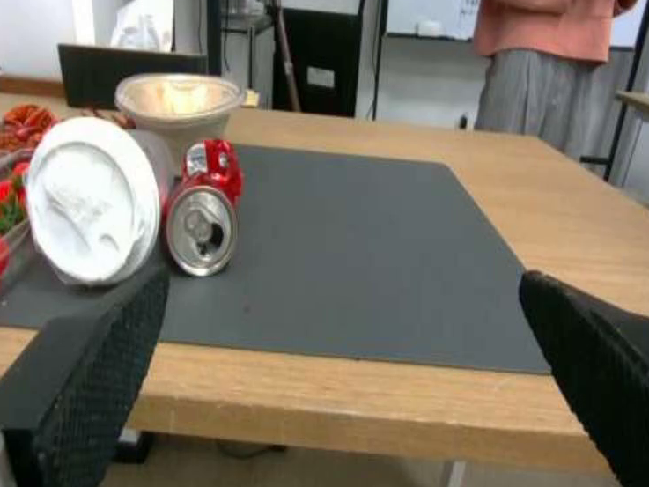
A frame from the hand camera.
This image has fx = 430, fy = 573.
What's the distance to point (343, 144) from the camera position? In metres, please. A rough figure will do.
0.70 m
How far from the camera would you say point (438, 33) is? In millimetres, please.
2563 mm
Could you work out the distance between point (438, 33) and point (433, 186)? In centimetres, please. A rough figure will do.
224 cm
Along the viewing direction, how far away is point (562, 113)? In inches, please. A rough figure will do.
52 in
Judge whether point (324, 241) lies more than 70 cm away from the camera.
no
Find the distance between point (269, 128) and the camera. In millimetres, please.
736 mm
